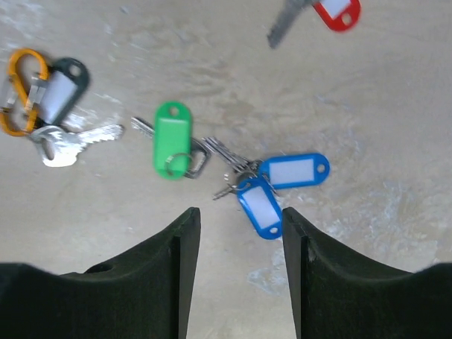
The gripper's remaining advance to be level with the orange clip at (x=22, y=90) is 2.6 inches.
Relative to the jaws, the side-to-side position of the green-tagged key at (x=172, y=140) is 1.7 inches to the left.
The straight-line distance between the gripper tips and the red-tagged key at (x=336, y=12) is 5.3 inches.
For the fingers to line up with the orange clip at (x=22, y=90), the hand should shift 5.0 inches to the left.
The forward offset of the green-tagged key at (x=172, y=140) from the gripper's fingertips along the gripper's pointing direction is 2.1 inches.
